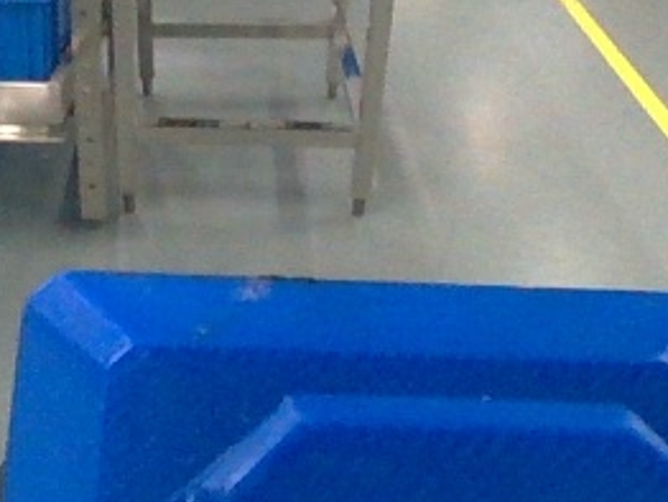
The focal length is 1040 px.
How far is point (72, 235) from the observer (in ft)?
6.478

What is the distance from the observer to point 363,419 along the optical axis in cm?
6.2

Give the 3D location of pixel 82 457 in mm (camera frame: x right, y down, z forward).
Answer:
(-15, 12, 61)

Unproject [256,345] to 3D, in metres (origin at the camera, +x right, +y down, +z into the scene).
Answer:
(-0.005, 0.006, 0.064)

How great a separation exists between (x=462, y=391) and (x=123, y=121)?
192.6cm

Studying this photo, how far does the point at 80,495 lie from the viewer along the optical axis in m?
0.061

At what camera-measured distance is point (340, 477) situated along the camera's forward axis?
0.061 m

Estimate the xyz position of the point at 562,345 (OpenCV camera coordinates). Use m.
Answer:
(0.015, 0.006, 0.070)

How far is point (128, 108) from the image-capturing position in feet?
6.307

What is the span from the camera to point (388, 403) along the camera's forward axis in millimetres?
63

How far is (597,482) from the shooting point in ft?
0.212

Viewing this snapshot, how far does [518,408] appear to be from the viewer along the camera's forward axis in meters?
0.065

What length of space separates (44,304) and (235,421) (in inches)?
0.56

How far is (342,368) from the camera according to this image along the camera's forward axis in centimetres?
6.6
